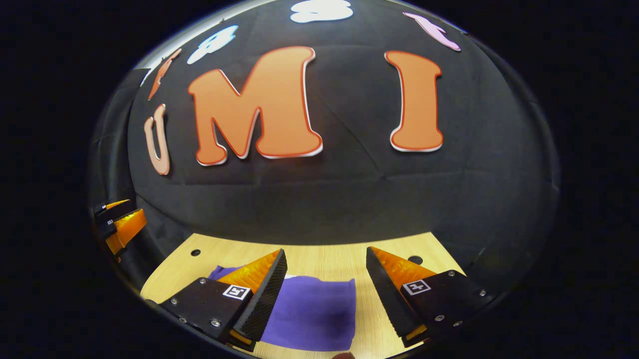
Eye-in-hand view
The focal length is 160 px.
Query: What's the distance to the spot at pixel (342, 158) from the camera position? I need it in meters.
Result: approximately 0.351m
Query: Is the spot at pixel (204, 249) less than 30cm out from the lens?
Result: no
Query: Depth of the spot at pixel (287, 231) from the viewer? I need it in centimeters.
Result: approximately 50.2cm
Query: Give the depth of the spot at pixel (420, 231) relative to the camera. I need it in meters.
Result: approximately 0.507m
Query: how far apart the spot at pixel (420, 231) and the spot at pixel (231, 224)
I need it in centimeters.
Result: approximately 70.0cm
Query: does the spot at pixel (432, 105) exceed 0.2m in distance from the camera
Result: yes
